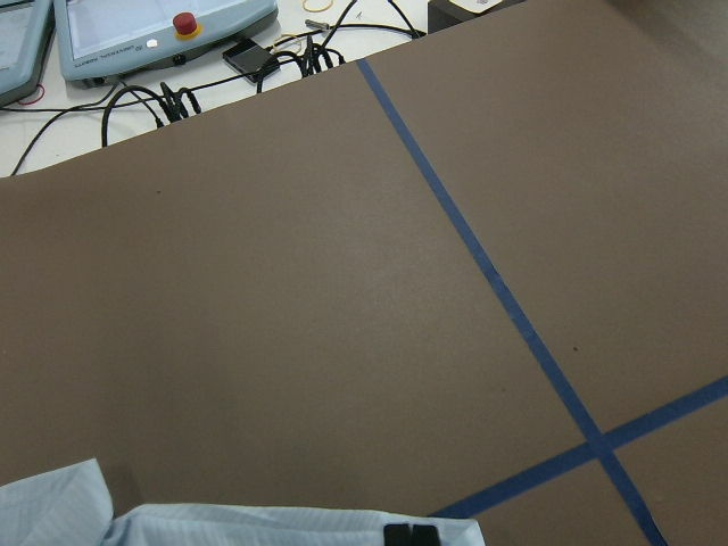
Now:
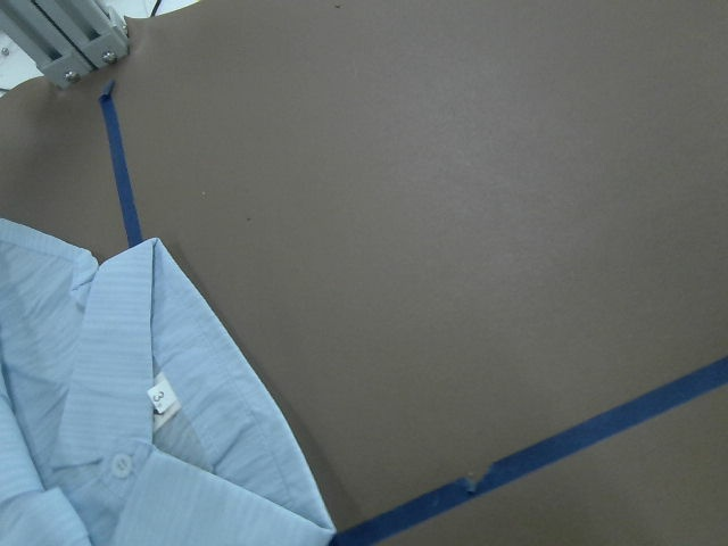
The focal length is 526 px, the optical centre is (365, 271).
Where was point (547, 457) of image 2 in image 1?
out of view
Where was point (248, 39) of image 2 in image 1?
[78, 209]
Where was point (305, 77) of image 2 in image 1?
[116, 253]
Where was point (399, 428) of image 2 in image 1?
out of view
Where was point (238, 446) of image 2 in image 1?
out of view
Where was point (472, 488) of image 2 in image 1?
out of view
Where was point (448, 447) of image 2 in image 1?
out of view
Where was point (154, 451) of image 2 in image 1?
out of view
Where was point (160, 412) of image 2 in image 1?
out of view
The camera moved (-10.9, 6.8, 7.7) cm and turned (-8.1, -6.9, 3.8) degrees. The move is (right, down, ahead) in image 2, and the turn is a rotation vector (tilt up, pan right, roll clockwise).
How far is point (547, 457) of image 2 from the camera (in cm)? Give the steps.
Match in image 1: out of view, so can't triangulate
Depth by eye: about 23.0 cm
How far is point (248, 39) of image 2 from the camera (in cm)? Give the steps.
Match in image 1: (78, 209)
Lens distortion: small
Without the rotation = (78, 209) rotated by (8.1, 6.9, -3.8) degrees = (144, 154)
Disparity in y = 154 - 39 = 115 px
Pixels from centre = 154 - 271 = -117 px
Depth = (focal length * move down - pixels from centre * move ahead) / disparity = (526 * 6.8 - (-117) * 7.7) / 115 = (3576.8 - (-900.9)) / 115 = 4477.7 / 115 = 38.9 cm
